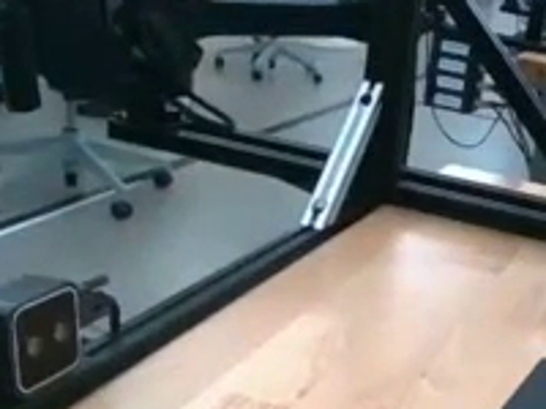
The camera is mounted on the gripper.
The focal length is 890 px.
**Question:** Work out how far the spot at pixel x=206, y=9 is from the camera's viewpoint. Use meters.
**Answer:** 0.854 meters or so.

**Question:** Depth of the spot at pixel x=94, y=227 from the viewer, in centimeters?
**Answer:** I'd estimate 296.1 centimeters.

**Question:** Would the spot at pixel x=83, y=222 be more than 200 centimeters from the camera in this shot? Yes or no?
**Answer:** Yes

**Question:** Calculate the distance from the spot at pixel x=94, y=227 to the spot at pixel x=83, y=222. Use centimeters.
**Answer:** It comes to 6.5 centimeters.

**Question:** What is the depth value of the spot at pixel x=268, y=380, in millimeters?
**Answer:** Around 501 millimeters.

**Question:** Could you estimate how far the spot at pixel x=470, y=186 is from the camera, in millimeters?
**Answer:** Depth: 815 millimeters.

